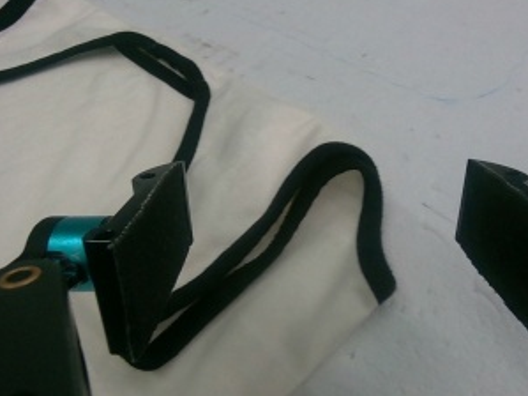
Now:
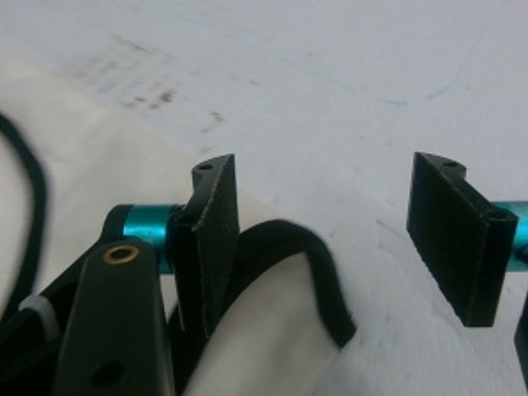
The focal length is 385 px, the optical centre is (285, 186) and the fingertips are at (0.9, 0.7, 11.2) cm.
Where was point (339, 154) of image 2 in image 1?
[388, 143]
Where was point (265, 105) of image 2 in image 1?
[319, 97]
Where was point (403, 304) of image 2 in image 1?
[445, 279]
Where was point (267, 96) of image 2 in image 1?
[321, 90]
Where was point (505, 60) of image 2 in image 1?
out of view
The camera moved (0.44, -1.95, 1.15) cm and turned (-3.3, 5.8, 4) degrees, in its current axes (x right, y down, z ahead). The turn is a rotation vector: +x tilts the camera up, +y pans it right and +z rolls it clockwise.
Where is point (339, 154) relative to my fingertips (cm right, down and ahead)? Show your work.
Same point in image 1: (388, 143)
Lens distortion: small
With the camera's turn undone = (388, 143) rotated by (3.3, -5.8, -4) degrees = (344, 116)
Shift in y = 116 - 154 = -38 px
Pixels from centre = 116 - 186 = -70 px
Depth = (focal length * move down - pixels from centre * move ahead) / shift = (385 * (-1.95) - (-70) * 1.15) / (-38) = (-750.75 - (-80.5)) / (-38) = -670.25 / (-38) = 17.6 cm
Right of the camera = (x - centre x) * depth / focal length = (339 - 285) * 17.6 / 385 = 2.5 cm
Down from the camera = (y - centre y) * depth / focal length = (154 - 186) * 17.6 / 385 = -1.5 cm
From the fingertips = (right, down, depth) - fingertips = (2.5, -1.5, 17.6) - (0.9, 0.7, 11.2) = (1.6, -2.2, 6.4) cm
Between the fingers? no
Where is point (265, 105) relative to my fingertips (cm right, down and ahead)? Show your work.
Same point in image 1: (319, 97)
Lens distortion: small
With the camera's turn undone = (319, 97) rotated by (3.3, -5.8, -4) degrees = (273, 73)
Shift in y = 73 - 105 = -32 px
Pixels from centre = 73 - 186 = -113 px
Depth = (focal length * move down - pixels from centre * move ahead) / shift = (385 * (-1.95) - (-113) * 1.15) / (-32) = (-750.75 - (-129.95)) / (-32) = -620.8 / (-32) = 19.4 cm
Right of the camera = (x - centre x) * depth / focal length = (265 - 285) * 19.4 / 385 = -1.0 cm
Down from the camera = (y - centre y) * depth / focal length = (105 - 186) * 19.4 / 385 = -4.1 cm
From the fingertips = (right, down, depth) - fingertips = (-1.0, -4.1, 19.4) - (0.9, 0.7, 11.2) = (-1.9, -4.8, 8.2) cm
Between the fingers? no
